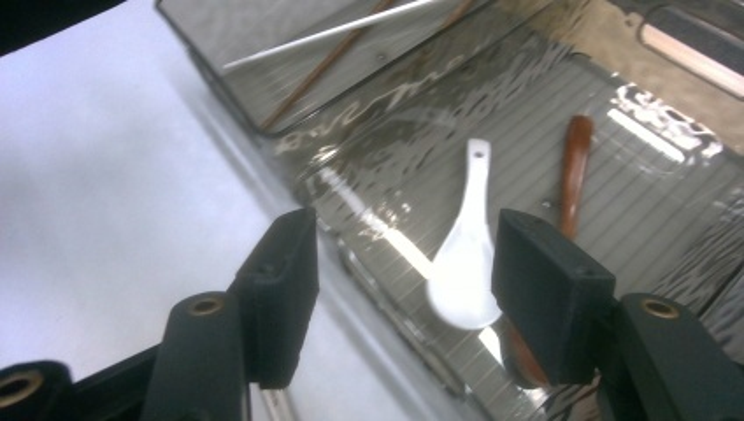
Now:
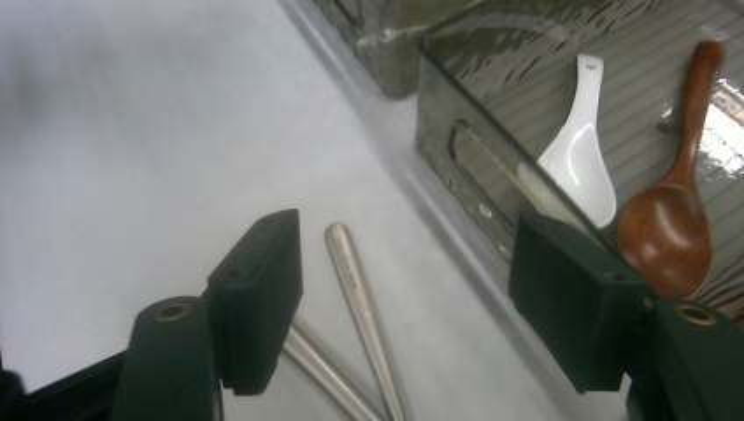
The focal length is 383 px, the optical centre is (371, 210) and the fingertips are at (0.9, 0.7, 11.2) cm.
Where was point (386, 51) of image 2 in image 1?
[290, 158]
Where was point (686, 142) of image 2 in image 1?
[566, 217]
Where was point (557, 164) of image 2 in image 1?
[454, 257]
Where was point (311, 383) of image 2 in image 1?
out of view
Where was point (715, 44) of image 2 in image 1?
[585, 117]
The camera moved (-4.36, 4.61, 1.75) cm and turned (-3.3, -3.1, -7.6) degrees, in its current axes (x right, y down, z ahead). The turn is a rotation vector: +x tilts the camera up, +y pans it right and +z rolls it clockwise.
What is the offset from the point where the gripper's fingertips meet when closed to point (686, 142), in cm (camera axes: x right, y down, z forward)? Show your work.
In image 1: (566, 217)
Lens distortion: small
With the camera's turn undone = (566, 217) rotated by (3.3, 3.1, 7.6) degrees = (591, 223)
Parallax in x = 591 - 686 = -95 px
Pixels from centre = 591 - 371 = 220 px
Depth = (focal length × move right - pixels from centre × move ahead) / parallax = (383 × (-4.36) - 220 × 1.75) / (-95) = (-1669.88 - 385) / (-95) = -2054.88 / (-95) = 21.6 cm
Right of the camera ≈ 18.0 cm
Down from the camera ≈ -3.9 cm
From the fingertips = (right, down, depth) - fingertips = (18.0, -3.9, 21.6) - (0.9, 0.7, 11.2) = (17.1, -4.6, 10.4) cm
Is that point where the fingertips would close? no
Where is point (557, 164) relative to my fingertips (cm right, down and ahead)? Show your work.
In image 1: (454, 257)
Lens distortion: small
With the camera's turn undone = (454, 257) rotated by (3.3, 3.1, 7.6) degrees = (470, 247)
Parallax in x = 470 - 557 = -87 px
Pixels from centre = 470 - 371 = 99 px
Depth = (focal length × move right - pixels from centre × move ahead) / parallax = (383 × (-4.36) - 99 × 1.75) / (-87) = (-1669.88 - 173.25) / (-87) = -1843.13 / (-87) = 21.2 cm
Right of the camera = (x - centre x) × depth / focal length = (557 - 371) × 21.2 / 383 = 10.3 cm
Down from the camera = (y - centre y) × depth / focal length = (164 - 210) × 21.2 / 383 = -2.5 cm
From the fingertips = (right, down, depth) - fingertips = (10.3, -2.5, 21.2) - (0.9, 0.7, 11.2) = (9.4, -3.2, 10.0) cm
Is that point where the fingertips would close? no
